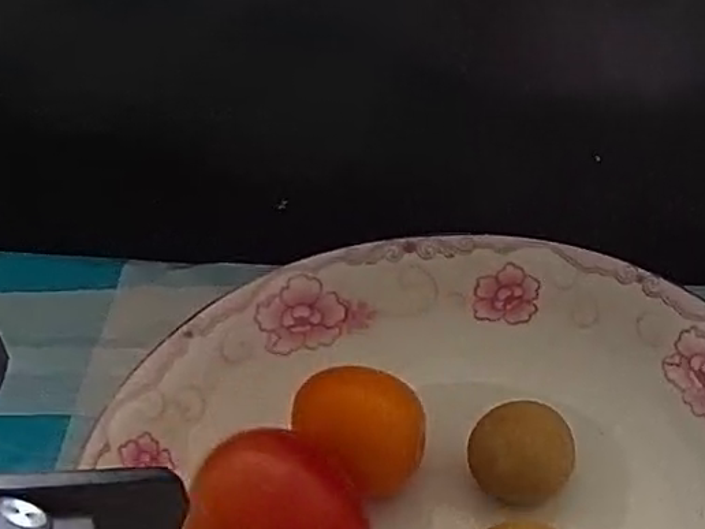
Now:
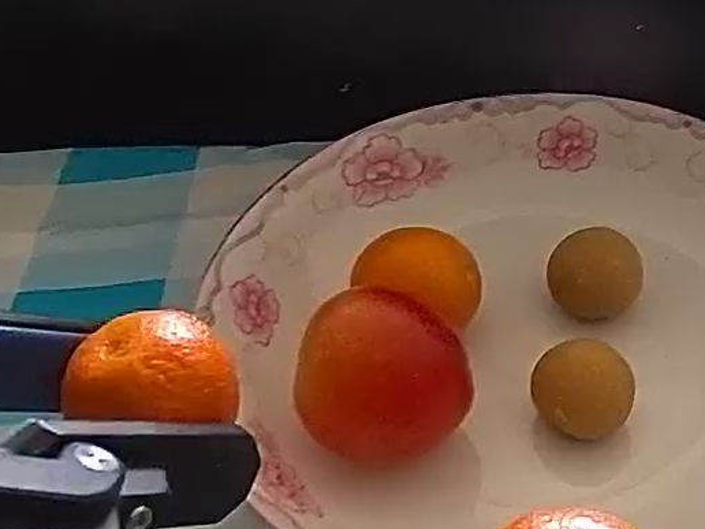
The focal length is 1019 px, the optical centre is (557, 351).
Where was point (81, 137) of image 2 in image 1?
[9, 237]
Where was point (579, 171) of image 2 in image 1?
[518, 325]
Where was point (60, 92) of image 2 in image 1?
out of view
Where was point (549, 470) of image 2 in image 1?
out of view
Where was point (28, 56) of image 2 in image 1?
out of view
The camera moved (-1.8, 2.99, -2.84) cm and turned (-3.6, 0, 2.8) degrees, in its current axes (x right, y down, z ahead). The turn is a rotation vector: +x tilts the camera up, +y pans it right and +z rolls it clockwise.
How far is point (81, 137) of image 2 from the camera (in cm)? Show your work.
Same point in image 1: (9, 237)
Lens distortion: too large to triangulate
Depth by eye ~ 33.8 cm
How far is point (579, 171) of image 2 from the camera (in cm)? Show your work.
Same point in image 1: (518, 325)
Lens distortion: small
With the camera's turn undone = (518, 325) rotated by (3.6, 0, -2.8) degrees = (515, 263)
Parallax in y = 263 - 171 = 92 px
Pixels from centre = 263 - 351 = -88 px
Depth = (focal length * move down - pixels from centre * move ahead) / parallax = (1019 * 2.99 - (-88) * (-2.84)) / 92 = (3046.81 - 249.92) / 92 = 2796.89 / 92 = 30.4 cm
